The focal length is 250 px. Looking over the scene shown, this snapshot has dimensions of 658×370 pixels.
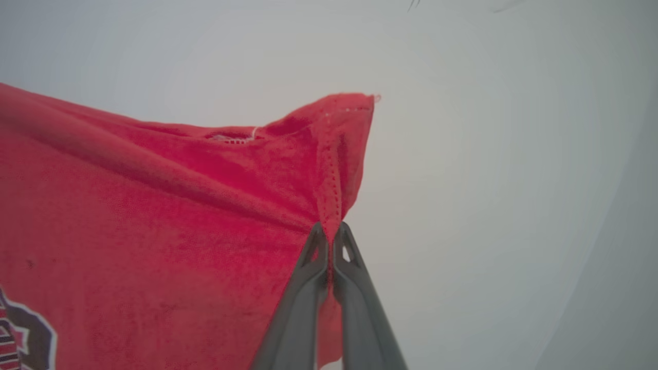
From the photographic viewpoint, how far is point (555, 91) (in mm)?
315

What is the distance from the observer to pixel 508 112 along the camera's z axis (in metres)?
0.326

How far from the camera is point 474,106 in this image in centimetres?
32.8

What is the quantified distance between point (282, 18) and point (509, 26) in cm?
28.9

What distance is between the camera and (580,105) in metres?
0.316

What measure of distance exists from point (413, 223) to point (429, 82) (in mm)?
198

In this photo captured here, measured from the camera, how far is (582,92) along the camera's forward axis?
0.313m

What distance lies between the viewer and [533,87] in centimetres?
31.7

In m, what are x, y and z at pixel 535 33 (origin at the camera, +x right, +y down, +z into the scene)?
(0.262, -0.189, 0.306)

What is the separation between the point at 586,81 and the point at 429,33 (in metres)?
0.215

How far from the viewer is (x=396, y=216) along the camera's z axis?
378 millimetres

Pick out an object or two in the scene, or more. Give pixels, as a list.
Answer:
- garment (180, 216)

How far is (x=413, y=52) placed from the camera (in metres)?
0.323

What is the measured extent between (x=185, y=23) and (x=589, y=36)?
537mm

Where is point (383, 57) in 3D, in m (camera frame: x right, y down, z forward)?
(0.072, -0.164, 0.329)
